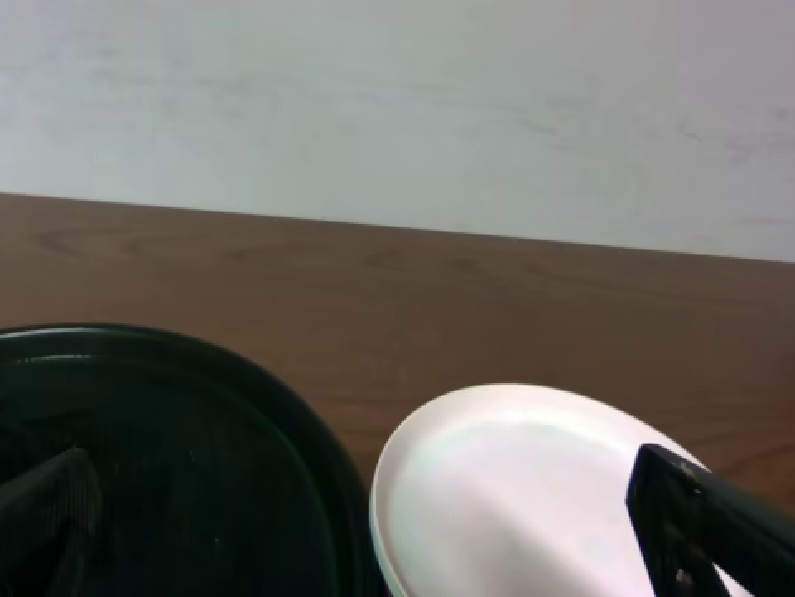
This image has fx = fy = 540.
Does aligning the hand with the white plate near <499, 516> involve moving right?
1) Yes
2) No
1
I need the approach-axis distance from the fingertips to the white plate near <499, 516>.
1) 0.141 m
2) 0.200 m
1
